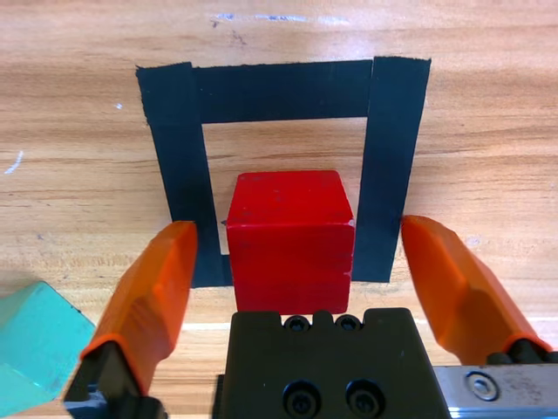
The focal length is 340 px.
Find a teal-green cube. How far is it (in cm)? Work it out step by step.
Position in the image: (35, 353)
Edge pixels: (47, 285), (47, 401)
Size in the image = 401 - 285 = 116 px
Physical size: about 5.4 cm
Distance = focal length * physical size / size in the image = 340 * 5.4 / 116 = 15.8 cm
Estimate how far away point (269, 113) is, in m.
0.127
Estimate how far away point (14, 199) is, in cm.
14.7
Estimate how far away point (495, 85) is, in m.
0.121
